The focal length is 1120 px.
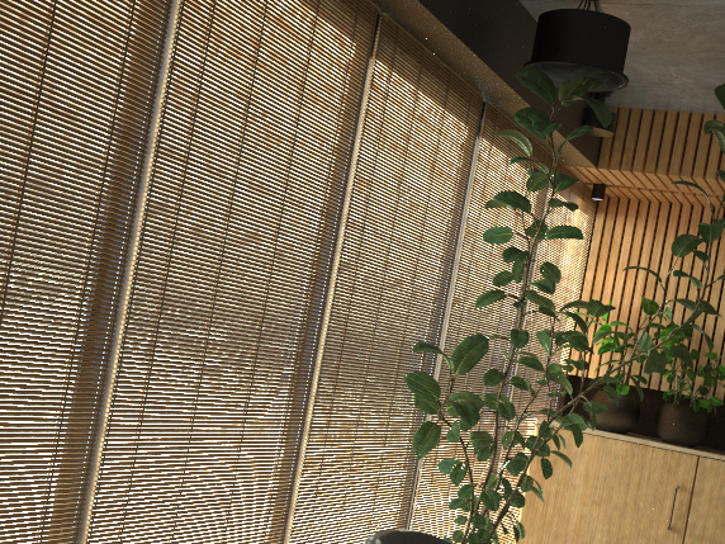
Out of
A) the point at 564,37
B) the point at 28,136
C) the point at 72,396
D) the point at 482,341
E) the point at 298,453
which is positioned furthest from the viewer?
the point at 482,341

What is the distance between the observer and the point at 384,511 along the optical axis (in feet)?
19.4

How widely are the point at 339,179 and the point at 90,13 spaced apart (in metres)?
1.76

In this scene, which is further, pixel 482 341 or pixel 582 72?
pixel 482 341

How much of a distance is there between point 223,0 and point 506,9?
7.30 ft

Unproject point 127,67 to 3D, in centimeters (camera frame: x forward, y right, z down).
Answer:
(355, -73, -63)

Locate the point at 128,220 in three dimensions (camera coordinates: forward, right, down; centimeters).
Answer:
(364, -76, -17)

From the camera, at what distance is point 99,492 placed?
368 cm

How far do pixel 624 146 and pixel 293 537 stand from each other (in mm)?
4075

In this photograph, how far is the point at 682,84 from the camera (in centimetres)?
699

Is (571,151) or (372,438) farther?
(571,151)

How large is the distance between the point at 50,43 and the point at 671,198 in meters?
6.15

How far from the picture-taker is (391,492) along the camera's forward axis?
6.28 metres

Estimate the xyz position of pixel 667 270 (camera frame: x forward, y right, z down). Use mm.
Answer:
(8654, 2326, -5)

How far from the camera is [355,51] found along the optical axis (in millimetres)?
4914

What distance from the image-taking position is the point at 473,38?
5466 mm

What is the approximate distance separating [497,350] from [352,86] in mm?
2797

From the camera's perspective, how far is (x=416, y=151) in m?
5.64

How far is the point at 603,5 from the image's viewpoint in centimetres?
582

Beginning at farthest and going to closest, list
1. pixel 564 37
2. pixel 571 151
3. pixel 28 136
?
pixel 571 151 → pixel 564 37 → pixel 28 136

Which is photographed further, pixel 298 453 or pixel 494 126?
pixel 494 126

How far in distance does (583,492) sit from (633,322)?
1437 millimetres

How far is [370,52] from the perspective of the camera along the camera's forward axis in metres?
5.10
